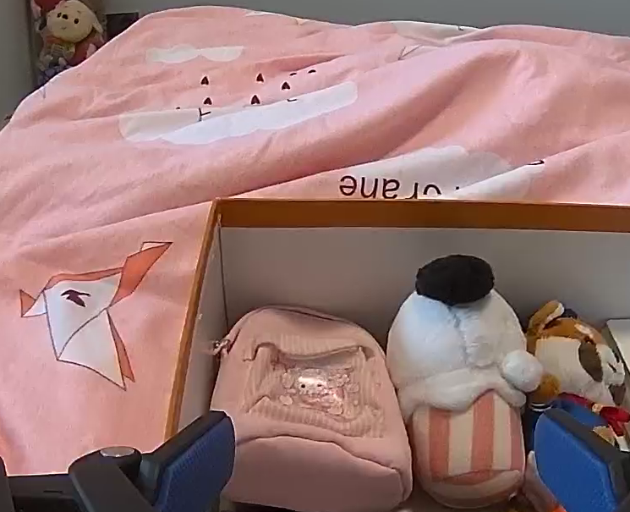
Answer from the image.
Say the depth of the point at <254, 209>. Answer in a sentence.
That's 12.3 inches.
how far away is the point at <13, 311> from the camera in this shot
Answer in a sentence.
It's roughly 14.6 inches from the lens.
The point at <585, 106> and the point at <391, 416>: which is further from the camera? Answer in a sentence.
That's the point at <585, 106>.
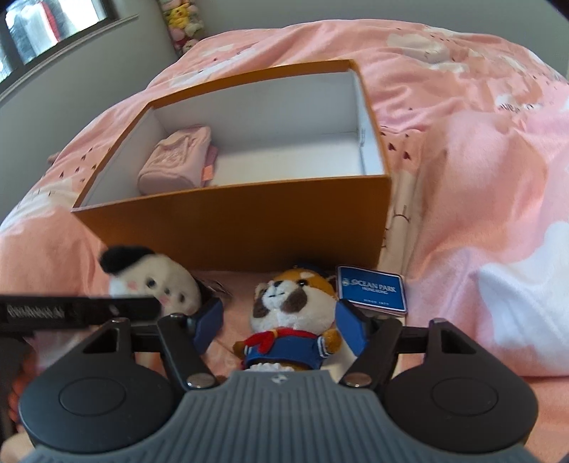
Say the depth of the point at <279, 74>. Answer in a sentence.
That's 11.2 inches.
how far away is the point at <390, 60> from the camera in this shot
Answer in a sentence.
It's roughly 14.8 inches from the lens.
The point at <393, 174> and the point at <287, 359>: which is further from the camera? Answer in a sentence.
That's the point at <393, 174>.
